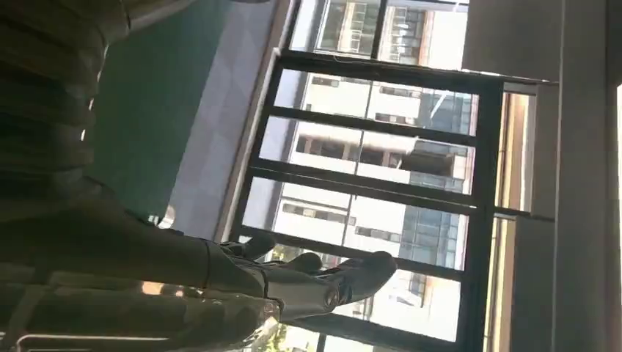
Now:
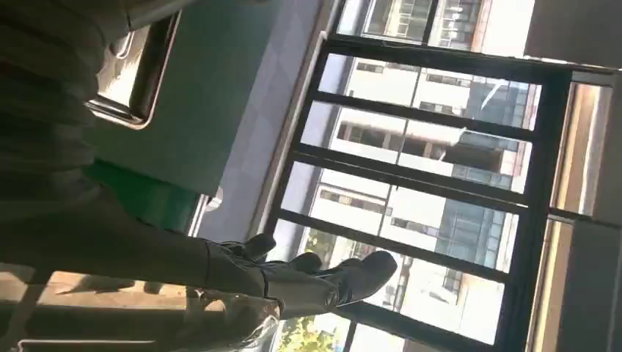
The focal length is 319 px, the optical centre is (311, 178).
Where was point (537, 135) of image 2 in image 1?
[478, 140]
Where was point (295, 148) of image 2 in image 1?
[254, 164]
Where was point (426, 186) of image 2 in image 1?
[385, 194]
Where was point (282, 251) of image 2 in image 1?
hidden
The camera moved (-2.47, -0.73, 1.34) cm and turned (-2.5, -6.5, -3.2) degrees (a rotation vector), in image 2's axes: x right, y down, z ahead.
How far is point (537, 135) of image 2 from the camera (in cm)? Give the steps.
Match in image 1: (478, 140)
Lens distortion: small
With the camera's turn undone = (478, 140) rotated by (2.5, 6.5, 3.2) degrees = (531, 134)
Disparity in x = 531 - 537 = -6 px, too small to triangulate
Estimated depth ≈ 219.8 cm
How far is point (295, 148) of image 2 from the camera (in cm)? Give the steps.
Match in image 1: (254, 164)
Lens distortion: small
With the camera's turn undone = (254, 164) rotated by (2.5, 6.5, 3.2) degrees = (292, 148)
Disparity in x = 292 - 295 = -3 px, too small to triangulate
Estimated depth ≈ 256.9 cm
